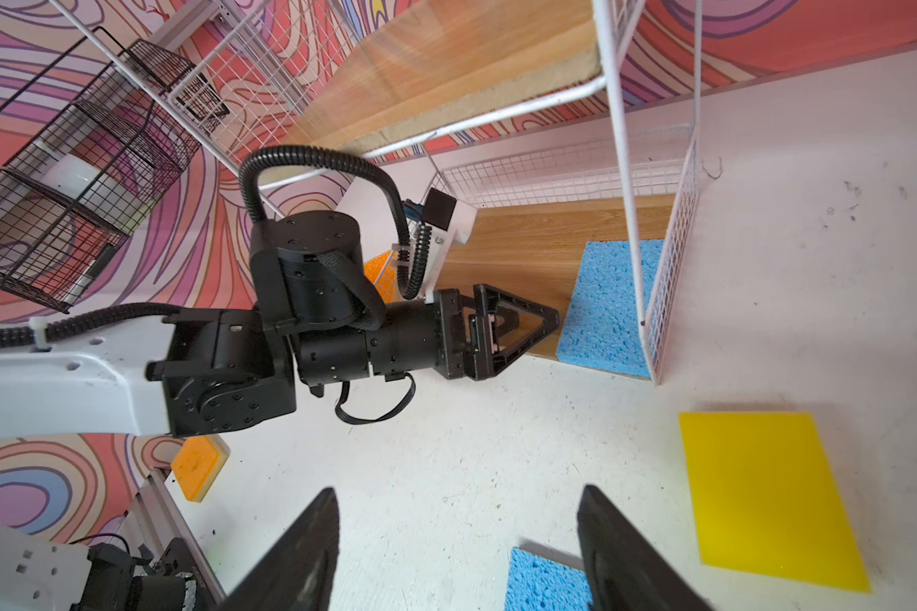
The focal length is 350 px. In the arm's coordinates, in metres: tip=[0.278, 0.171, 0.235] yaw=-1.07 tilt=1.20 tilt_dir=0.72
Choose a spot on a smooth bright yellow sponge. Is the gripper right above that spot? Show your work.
Smooth bright yellow sponge: at (773, 526)
Spot straight below the gripper: (602, 565)
Error right in the picture ≈ 0.102 m
Error up in the picture ≈ 0.011 m
Picture right, in the arm's axes = (cos(yaw), sin(yaw)) = (cos(-1.07), sin(-1.07)) = (0.480, -0.877)
Picture up, in the arm's axes = (-sin(yaw), cos(yaw)) = (0.877, 0.480)
Move = error right * picture right + error up * picture up = 0.102 * (0.480, -0.877) + 0.011 * (0.877, 0.480) = (0.059, -0.084) m
Target = tip + move = (0.278, 0.171) + (0.059, -0.084) = (0.337, 0.087) m
Distance to move = sqrt(0.059^2 + (-0.084)^2) = 0.103 m
Lined up (within 0.02 m)? 0.103 >= 0.02, so no
